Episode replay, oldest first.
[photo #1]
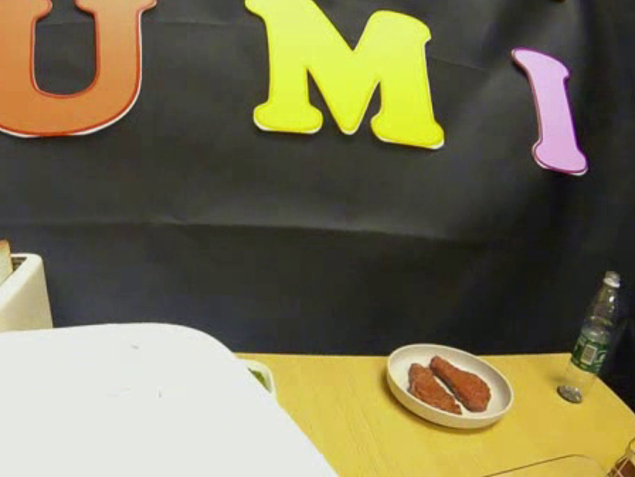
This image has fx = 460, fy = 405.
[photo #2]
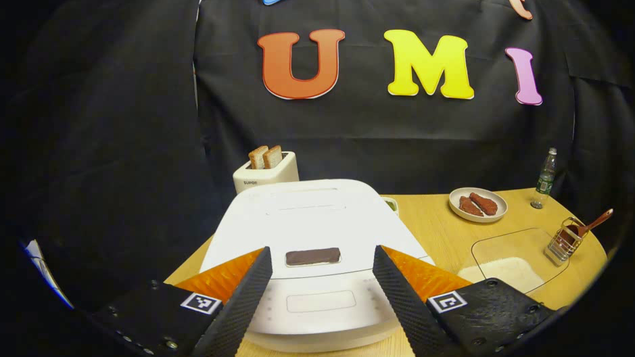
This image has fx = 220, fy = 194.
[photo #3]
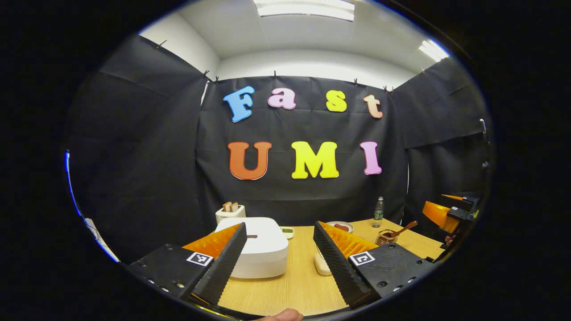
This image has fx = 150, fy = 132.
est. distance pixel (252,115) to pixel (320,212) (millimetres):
865
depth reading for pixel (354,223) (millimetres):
761
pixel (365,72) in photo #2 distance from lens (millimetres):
584
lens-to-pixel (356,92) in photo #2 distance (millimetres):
613
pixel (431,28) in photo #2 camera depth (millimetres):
482
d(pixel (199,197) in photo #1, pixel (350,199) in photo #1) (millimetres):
226
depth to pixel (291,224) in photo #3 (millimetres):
834
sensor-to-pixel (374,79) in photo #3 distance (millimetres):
1059
